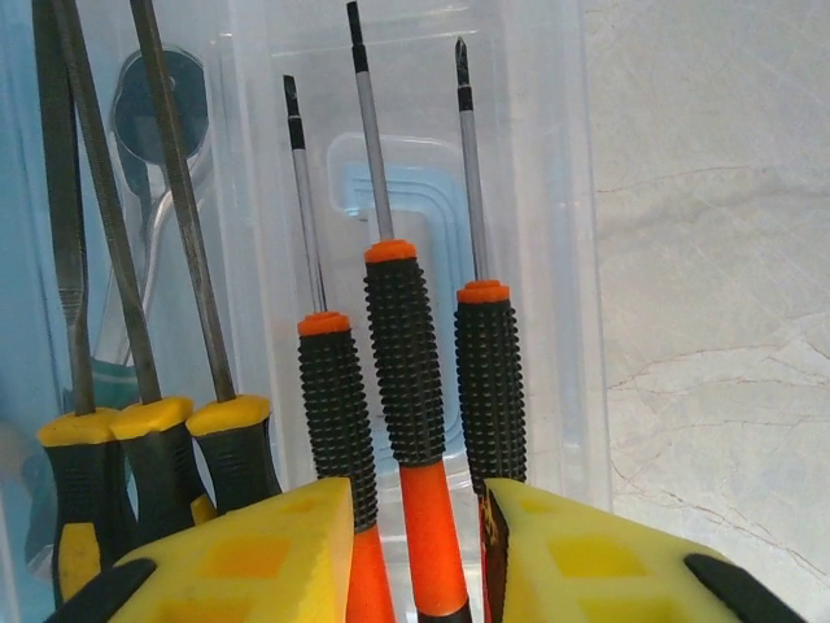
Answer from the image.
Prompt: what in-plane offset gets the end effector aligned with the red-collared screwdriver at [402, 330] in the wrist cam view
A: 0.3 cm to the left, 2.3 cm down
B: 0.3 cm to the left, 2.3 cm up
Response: B

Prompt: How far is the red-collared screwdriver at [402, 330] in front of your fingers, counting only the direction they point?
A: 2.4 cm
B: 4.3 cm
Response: A

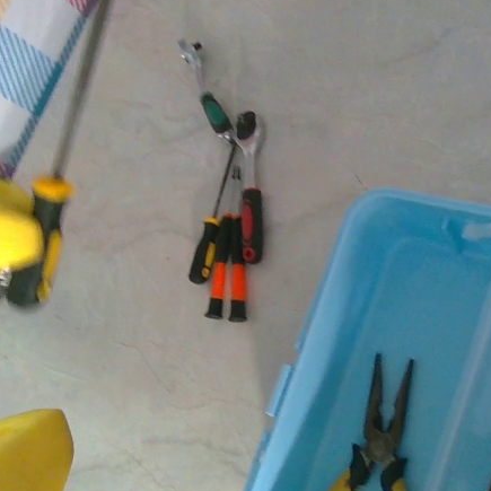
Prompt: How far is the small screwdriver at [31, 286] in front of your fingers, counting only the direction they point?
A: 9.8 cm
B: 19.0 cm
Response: A

